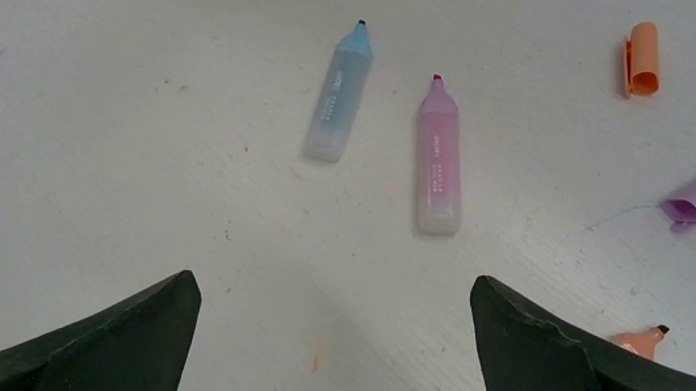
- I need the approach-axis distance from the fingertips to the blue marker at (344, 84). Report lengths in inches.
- 7.5in
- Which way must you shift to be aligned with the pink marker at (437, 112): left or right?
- right
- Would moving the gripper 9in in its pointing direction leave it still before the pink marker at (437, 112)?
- no
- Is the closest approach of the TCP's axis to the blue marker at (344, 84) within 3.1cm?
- no
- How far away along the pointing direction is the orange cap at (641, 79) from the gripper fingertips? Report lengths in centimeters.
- 18.7cm
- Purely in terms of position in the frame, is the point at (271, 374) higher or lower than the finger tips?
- lower
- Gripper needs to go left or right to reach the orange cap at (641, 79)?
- right
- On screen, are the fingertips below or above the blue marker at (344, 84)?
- below
